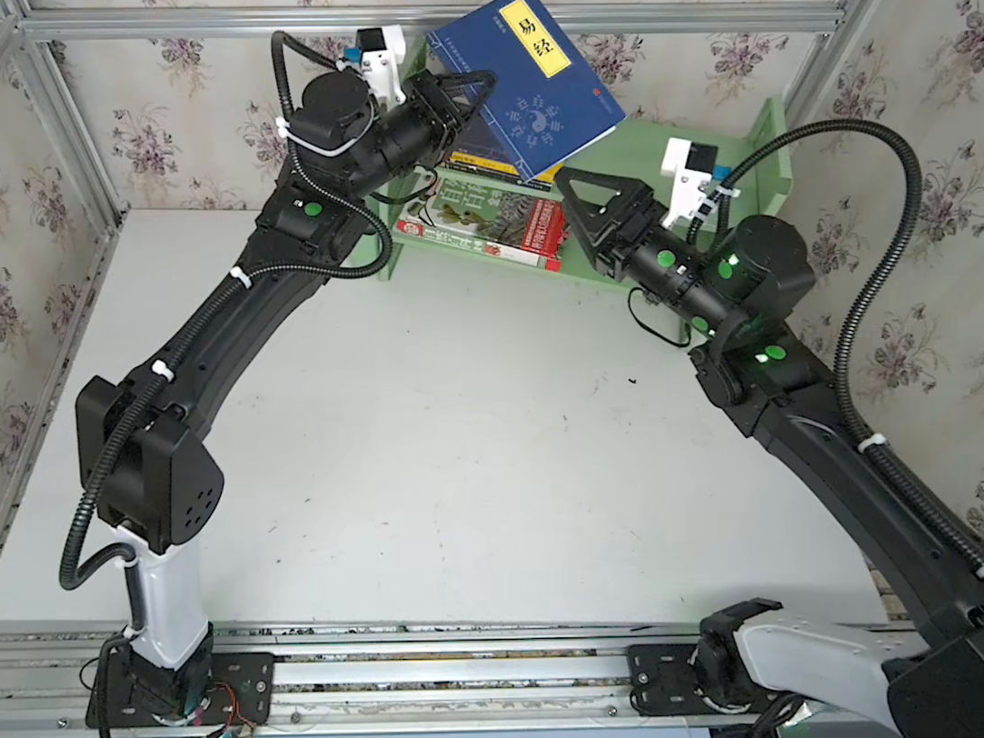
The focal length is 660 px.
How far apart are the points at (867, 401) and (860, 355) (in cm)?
6.7
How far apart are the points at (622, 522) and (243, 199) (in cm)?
84.2
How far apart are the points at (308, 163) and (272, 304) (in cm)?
13.2
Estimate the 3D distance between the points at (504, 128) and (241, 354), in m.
0.349
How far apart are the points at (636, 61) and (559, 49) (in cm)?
44.9
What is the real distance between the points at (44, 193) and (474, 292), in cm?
72.0
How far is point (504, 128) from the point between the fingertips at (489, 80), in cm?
5.7
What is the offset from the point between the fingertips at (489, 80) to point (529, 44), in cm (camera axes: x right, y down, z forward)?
4.4, -4.1, 1.2
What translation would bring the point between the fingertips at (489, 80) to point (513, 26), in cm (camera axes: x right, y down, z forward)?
2.8, -6.2, 1.8
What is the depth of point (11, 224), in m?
0.972
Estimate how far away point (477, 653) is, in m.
0.780
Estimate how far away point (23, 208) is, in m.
1.013
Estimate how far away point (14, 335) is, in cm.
97.9
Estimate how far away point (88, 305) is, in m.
1.125
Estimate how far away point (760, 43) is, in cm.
105.2
